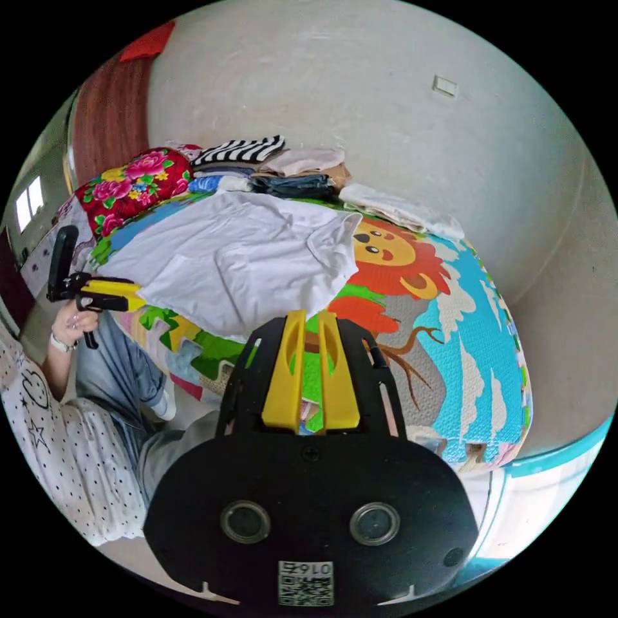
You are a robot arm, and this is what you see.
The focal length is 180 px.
Question: For this image, determine the depth of the spot at pixel (368, 176). Answer in a sentence.
Answer: The camera is 887 mm from the spot at pixel (368, 176).

Question: Checking: how far is the spot at pixel (277, 415) from my camera right now? Tell me briefly.
Answer: Roughly 61 mm.

Question: How much distance separates the camera from the spot at pixel (459, 410)? Tell me briefly.
Answer: Roughly 212 mm from the viewpoint.

Question: Give me the depth of the spot at pixel (208, 365). Tell me briefly.
Answer: Approximately 248 mm.

Question: Range to the spot at pixel (262, 175)? Tell me briefly.
Answer: Approximately 705 mm.

Question: Does the spot at pixel (447, 233) appear deeper in the image than the spot at pixel (356, 402)?
Answer: yep

Question: How far do you reckon the spot at pixel (208, 365) is from the spot at pixel (262, 175)? Tell me briefly.
Answer: Around 877 mm.

